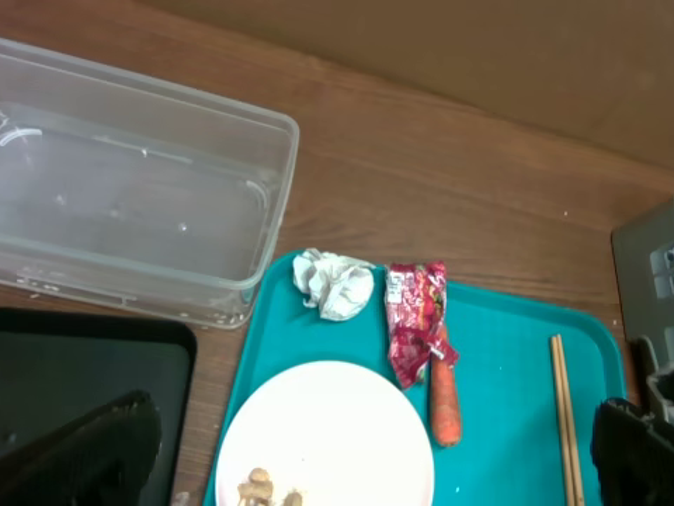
**Report fingertip-to-black tray @ (28, 367) range. [mm] Just the number.**
417

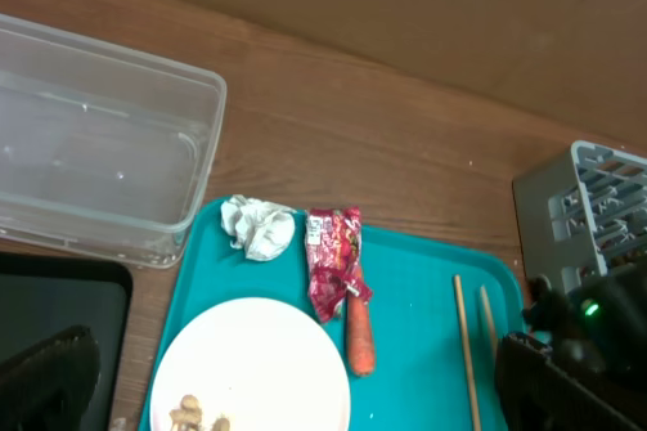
**Report fingertip-to-red wrapper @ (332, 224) range. [mm] Just the number.**
384

